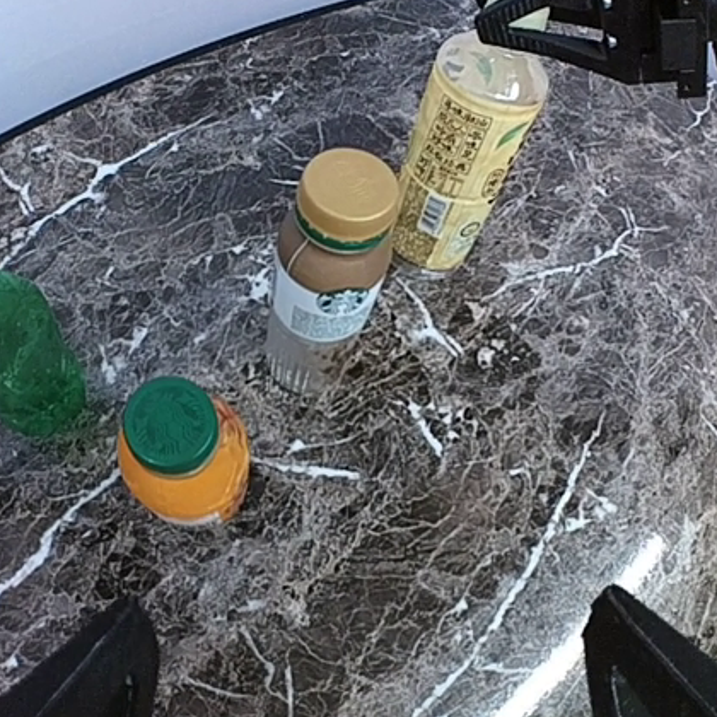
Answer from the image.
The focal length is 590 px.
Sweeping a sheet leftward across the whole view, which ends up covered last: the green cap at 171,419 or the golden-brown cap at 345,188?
The green cap

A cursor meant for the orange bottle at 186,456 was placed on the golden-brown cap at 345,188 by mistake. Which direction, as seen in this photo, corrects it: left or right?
Left

